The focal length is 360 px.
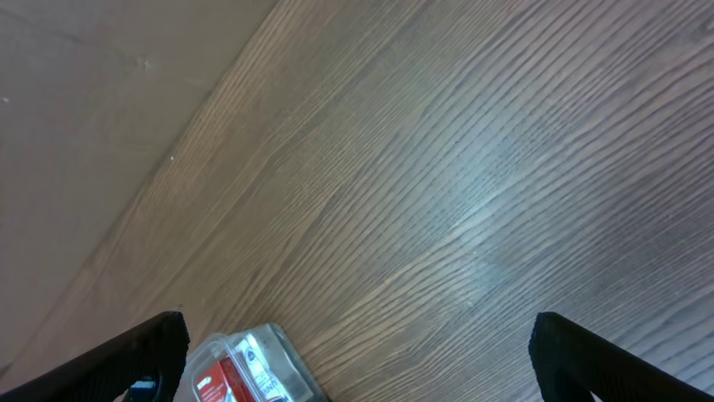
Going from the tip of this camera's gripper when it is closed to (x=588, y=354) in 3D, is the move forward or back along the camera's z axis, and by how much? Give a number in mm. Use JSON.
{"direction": "back", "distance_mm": 24}

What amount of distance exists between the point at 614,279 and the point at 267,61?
467mm

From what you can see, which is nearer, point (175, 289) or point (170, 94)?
point (170, 94)

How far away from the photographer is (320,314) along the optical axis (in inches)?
17.85

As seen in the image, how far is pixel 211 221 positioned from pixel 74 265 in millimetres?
349

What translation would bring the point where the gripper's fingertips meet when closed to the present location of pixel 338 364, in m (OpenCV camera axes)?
(-0.018, 0.167, 0.347)

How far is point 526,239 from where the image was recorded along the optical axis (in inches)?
13.79

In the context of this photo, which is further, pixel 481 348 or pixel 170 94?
pixel 170 94

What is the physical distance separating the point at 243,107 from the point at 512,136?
0.354 meters

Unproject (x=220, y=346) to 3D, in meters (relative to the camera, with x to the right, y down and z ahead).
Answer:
(-0.156, 0.172, 0.420)

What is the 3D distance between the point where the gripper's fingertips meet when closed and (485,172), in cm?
30.9

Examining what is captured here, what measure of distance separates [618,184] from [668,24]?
139 millimetres

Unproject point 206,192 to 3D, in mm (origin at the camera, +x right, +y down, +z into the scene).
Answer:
(-220, -10, 541)

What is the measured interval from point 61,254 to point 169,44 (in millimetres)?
441

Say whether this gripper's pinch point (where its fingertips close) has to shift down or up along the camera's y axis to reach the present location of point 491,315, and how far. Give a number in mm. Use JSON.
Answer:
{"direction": "down", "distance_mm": 82}

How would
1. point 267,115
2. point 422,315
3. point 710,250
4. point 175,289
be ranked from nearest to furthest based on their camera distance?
1. point 710,250
2. point 422,315
3. point 267,115
4. point 175,289

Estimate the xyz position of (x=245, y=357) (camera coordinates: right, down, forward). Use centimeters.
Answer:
(-12.8, 18.7, 42.7)

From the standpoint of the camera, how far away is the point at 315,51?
45.6 centimetres

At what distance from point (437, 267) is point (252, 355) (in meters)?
0.243

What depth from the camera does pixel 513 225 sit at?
13.99 inches

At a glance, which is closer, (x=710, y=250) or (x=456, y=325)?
(x=710, y=250)

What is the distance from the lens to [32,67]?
1.252ft

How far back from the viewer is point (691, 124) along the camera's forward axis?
0.296 metres

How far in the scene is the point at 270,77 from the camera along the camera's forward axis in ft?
1.600

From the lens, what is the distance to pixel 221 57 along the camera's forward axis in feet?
1.651

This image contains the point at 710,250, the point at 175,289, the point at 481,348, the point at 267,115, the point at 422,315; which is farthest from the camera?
the point at 175,289

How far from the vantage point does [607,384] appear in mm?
66
